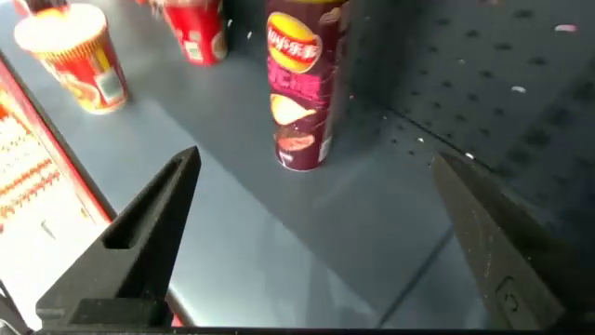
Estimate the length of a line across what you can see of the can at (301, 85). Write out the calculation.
True size ≈ 6.2 cm
Opposite edges: (270, 85), (335, 85)
Size in the image = 335 − 270 = 65 px
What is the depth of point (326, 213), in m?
0.343
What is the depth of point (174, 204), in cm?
9.8
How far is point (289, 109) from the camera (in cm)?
30.3
